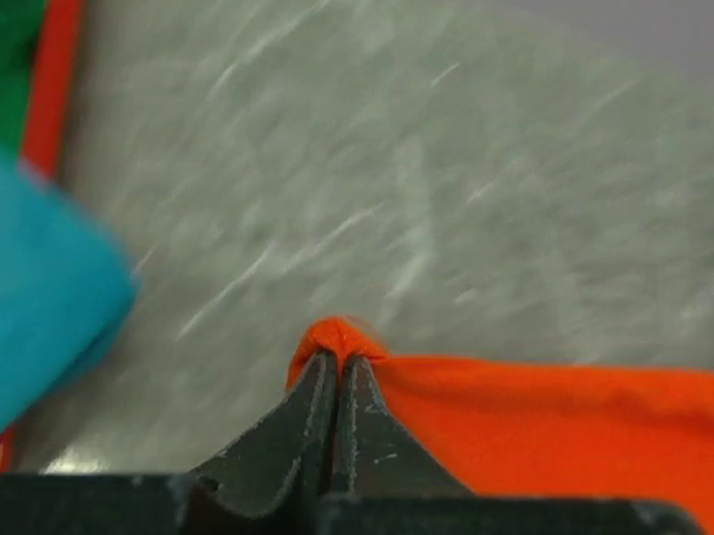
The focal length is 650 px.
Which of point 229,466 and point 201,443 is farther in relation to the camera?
point 201,443

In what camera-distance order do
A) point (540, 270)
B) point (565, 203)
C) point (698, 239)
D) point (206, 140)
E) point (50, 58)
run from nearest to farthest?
1. point (50, 58)
2. point (206, 140)
3. point (540, 270)
4. point (565, 203)
5. point (698, 239)

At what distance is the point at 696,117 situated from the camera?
0.64 m

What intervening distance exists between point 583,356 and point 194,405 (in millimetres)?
279

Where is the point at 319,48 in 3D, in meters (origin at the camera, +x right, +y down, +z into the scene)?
(-0.027, -0.162, 0.484)

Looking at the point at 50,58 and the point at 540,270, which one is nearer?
the point at 50,58

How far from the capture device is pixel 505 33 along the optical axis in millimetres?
575

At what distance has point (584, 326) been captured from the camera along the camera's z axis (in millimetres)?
477

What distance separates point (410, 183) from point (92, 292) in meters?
0.26

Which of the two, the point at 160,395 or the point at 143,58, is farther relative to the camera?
the point at 143,58

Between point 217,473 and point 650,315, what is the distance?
1.629 feet

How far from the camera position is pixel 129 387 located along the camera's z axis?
34.0 cm

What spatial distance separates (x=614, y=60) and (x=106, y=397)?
0.55 metres

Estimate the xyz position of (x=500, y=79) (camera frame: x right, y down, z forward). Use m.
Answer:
(0.122, -0.159, 0.548)

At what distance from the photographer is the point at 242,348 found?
371 millimetres

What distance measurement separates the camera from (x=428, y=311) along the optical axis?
42.9cm

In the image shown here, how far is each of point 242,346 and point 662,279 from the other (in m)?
0.36

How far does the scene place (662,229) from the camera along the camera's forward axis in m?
0.55

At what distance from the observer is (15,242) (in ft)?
0.86

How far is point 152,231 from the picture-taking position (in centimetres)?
38.0

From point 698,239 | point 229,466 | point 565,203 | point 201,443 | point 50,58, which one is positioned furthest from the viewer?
point 698,239

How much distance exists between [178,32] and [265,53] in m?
0.06

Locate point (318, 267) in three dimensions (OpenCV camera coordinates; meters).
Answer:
(-0.024, 0.000, 0.411)
